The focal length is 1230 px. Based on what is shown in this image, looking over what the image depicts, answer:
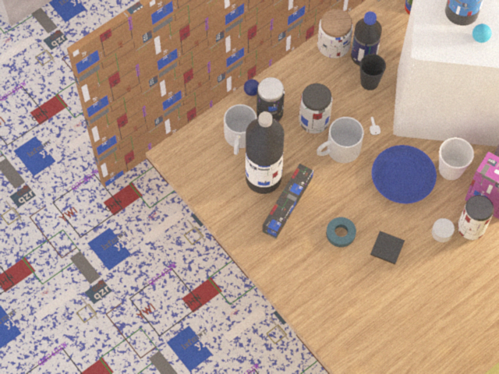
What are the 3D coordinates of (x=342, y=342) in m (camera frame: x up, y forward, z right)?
(-0.357, 2.826, 0.214)

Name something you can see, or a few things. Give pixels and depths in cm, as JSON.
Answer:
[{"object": "mug", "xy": [238, 125], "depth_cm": 305.5}, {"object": "jar", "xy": [334, 33], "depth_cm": 303.9}]

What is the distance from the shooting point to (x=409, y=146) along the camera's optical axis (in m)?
3.01

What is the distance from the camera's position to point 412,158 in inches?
118.61

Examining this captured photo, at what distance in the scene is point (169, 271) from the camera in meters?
3.61

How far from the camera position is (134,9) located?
306.0 cm

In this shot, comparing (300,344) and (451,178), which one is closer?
(451,178)

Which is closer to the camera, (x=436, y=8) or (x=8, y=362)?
(x=436, y=8)

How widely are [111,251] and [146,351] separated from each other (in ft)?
1.08

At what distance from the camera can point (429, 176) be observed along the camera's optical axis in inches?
117.63

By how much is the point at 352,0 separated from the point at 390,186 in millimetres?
1078

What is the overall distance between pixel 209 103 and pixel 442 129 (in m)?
0.98

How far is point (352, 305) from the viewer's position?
9.396ft

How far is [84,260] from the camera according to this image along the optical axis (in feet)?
11.89

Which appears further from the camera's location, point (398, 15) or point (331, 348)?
point (398, 15)

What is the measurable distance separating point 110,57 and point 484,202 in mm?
1016

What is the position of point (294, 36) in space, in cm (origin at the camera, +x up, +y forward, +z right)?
(46.5, 380.0, 13.8)

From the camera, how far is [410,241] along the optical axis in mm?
2930
